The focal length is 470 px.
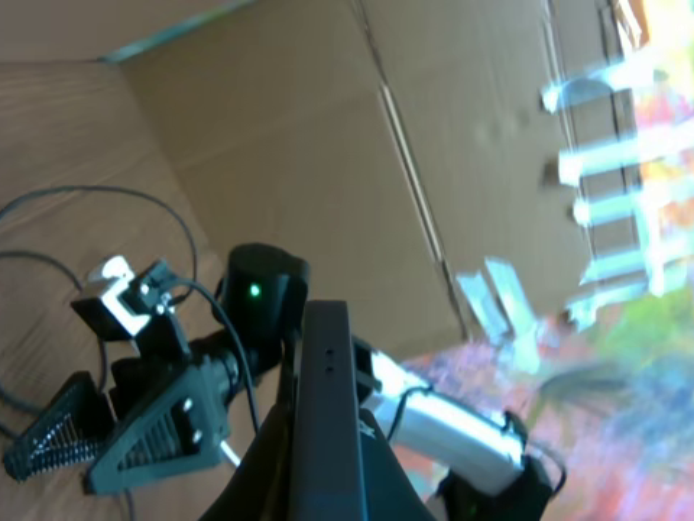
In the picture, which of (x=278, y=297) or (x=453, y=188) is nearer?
(x=278, y=297)

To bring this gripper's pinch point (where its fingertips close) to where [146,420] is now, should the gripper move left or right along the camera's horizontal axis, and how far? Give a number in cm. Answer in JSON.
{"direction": "left", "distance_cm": 11.2}

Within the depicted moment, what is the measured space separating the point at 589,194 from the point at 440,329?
0.41m

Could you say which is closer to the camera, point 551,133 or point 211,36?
point 211,36

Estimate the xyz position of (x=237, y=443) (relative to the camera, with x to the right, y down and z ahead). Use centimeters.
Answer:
(-18.0, 30.1, 76.4)

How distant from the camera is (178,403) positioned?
284 millimetres

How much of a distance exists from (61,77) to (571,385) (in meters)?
1.20

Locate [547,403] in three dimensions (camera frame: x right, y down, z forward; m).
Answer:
(0.486, 0.346, 1.152)

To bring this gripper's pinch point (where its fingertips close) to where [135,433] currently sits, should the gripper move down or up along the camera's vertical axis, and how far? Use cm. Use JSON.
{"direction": "down", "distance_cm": 6.4}

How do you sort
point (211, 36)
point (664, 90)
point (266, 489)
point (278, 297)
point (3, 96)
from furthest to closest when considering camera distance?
point (664, 90) → point (211, 36) → point (3, 96) → point (278, 297) → point (266, 489)

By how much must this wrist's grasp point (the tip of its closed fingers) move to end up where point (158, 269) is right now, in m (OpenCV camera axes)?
(-0.133, -0.027, 0.243)

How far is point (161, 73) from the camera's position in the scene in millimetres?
841

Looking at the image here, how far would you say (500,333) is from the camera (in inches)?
42.03

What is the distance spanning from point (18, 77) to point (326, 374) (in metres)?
0.68

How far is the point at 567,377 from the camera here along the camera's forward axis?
1123 millimetres

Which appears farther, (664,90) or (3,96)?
(664,90)

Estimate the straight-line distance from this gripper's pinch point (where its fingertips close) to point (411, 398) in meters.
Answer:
0.35

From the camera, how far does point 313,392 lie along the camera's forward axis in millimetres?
63

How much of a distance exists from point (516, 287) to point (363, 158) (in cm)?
43.4

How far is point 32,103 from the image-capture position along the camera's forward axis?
57.1cm

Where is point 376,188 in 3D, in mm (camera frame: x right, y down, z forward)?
(58, -141, 933)

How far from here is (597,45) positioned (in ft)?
2.77

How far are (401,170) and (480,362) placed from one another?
495 millimetres

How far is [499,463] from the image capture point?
1.493 ft

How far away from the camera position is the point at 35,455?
30.4 centimetres

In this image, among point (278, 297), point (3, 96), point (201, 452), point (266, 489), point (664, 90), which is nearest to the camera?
point (266, 489)

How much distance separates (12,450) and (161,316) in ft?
0.41
